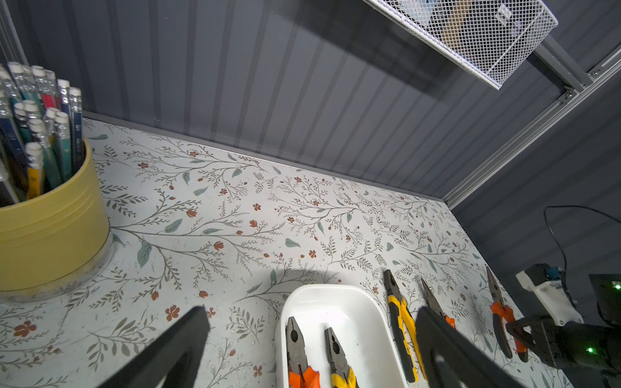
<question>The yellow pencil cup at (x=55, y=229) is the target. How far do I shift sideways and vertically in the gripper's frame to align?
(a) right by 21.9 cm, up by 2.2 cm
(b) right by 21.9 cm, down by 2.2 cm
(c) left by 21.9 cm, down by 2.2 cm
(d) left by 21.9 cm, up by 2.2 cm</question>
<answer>c</answer>
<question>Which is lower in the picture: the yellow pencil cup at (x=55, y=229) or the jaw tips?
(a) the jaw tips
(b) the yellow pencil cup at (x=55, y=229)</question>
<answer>a</answer>
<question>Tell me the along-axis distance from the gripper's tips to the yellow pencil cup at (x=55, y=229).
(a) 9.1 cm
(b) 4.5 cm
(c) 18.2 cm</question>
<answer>a</answer>
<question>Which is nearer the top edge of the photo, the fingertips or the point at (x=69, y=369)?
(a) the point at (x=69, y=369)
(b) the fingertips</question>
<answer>b</answer>
